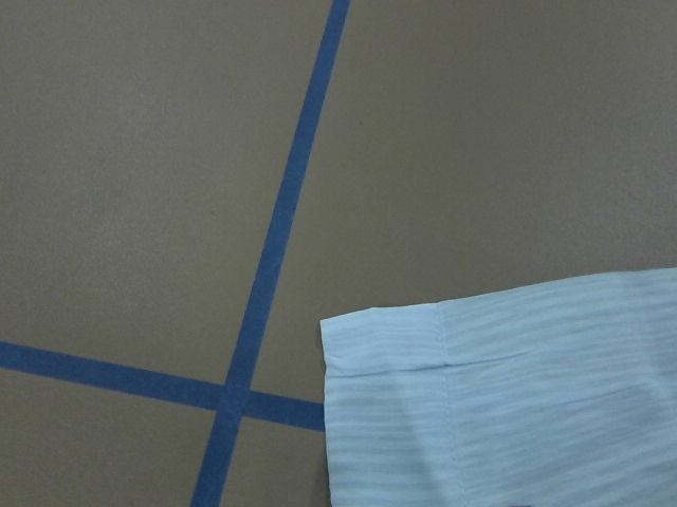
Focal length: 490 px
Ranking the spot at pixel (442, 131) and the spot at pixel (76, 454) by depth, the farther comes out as the spot at pixel (442, 131).
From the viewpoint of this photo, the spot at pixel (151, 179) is 0.230 m away.
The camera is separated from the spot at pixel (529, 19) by 0.280 m.
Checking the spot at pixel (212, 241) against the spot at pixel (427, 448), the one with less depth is the spot at pixel (427, 448).
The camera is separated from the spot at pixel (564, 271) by 0.215 m.
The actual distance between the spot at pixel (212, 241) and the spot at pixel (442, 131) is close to 0.124 m.
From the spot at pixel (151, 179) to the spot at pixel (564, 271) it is 0.191 m.
